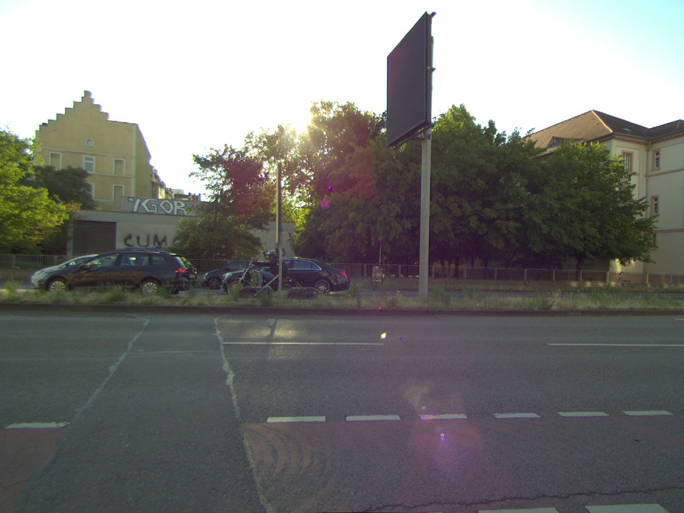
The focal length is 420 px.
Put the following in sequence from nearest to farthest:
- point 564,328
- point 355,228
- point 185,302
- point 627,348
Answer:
point 627,348 < point 564,328 < point 185,302 < point 355,228

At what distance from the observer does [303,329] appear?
26.1ft

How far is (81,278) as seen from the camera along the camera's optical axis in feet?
42.4

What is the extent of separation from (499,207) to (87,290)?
2289cm

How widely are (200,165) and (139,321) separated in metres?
21.8

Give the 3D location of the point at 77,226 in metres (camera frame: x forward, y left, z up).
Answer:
(35.36, 21.48, 2.32)

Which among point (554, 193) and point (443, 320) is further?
point (554, 193)

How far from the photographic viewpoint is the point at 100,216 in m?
35.8

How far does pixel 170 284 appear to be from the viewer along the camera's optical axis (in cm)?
1168

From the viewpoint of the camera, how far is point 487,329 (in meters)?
8.34

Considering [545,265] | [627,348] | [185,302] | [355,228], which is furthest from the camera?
[545,265]

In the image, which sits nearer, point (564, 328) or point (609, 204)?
point (564, 328)

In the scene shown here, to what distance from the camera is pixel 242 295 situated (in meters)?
10.8

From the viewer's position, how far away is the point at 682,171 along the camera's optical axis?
34.2 meters

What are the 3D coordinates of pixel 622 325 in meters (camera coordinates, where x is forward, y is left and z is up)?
(9.31, -6.41, -1.51)

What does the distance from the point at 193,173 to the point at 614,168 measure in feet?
99.6

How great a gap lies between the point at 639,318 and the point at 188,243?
23.6m

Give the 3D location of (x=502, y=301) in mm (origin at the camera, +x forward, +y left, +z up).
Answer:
(11742, -4551, -1236)

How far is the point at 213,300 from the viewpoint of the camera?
34.2ft

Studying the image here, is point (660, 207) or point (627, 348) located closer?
point (627, 348)

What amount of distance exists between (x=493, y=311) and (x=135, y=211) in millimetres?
33842

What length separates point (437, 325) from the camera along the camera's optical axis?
876 centimetres

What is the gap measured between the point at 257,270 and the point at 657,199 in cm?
3859
